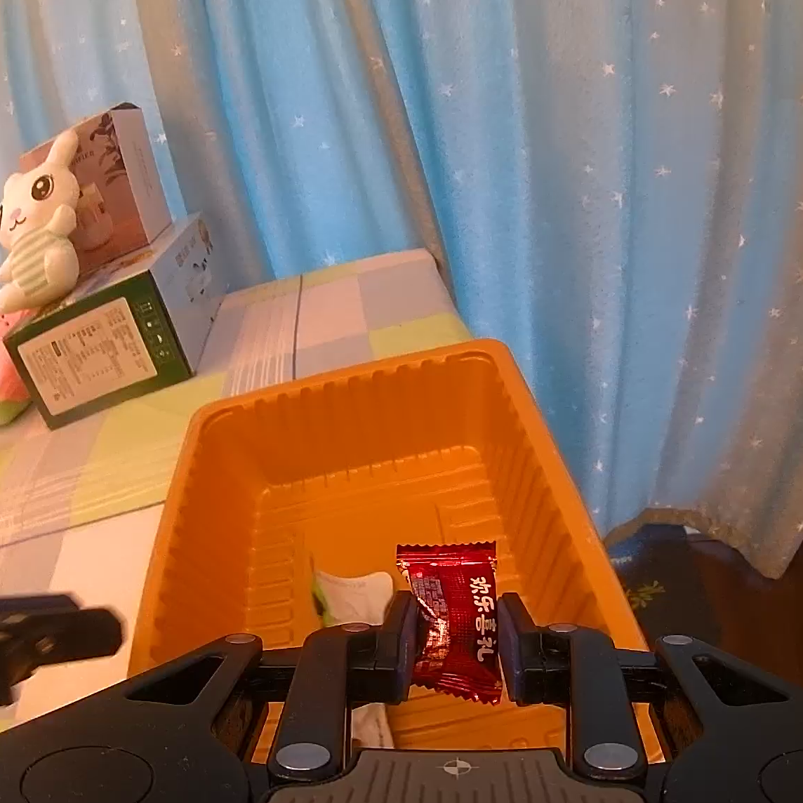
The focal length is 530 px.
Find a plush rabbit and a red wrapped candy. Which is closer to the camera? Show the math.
Plush rabbit: at (37, 226), depth ≈ 36.5 cm
Red wrapped candy: at (455, 612), depth ≈ 14.1 cm
Comparison: 14.1 < 36.5
Closer: red wrapped candy
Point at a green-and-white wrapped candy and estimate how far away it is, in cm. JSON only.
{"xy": [346, 594], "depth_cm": 25.5}
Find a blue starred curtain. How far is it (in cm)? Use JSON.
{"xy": [669, 240], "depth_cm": 67.5}
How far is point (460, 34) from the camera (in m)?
0.49
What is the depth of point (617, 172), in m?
0.58
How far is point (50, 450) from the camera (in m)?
0.44
